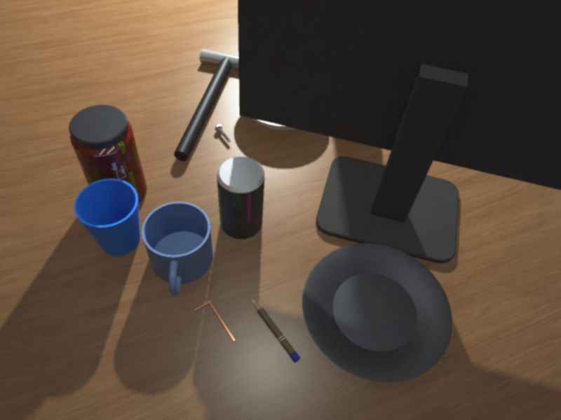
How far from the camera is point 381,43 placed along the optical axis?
22.30 inches

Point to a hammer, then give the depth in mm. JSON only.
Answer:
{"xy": [206, 99], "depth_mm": 889}

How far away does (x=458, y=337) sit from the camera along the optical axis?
2.186 feet

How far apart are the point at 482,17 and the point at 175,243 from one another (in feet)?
1.64

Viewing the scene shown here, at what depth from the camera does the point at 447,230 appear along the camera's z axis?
0.76 meters

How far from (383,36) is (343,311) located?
1.192ft

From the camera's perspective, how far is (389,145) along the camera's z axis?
68.6cm

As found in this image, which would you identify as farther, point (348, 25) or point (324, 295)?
point (324, 295)

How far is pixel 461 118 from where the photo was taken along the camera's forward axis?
0.62 metres

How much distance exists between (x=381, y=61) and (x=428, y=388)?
1.368 feet

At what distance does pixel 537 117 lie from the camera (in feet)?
1.93

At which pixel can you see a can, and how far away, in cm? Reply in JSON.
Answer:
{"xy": [240, 197], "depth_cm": 65.3}

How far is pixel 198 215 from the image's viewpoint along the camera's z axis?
691 mm

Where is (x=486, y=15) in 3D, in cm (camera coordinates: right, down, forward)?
(21.7, -20.5, 51.0)

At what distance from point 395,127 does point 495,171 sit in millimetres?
156

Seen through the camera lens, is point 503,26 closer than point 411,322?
Yes

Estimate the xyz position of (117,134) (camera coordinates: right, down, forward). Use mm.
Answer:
(-219, -101, 647)

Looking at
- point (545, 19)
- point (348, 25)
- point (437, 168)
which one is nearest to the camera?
point (545, 19)

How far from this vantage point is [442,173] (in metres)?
0.85
